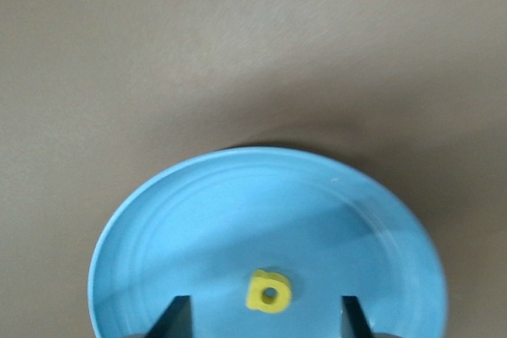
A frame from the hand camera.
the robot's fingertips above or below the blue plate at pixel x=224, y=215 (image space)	Below
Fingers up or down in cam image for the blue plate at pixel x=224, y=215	Up
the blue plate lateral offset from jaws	2.5 centimeters left
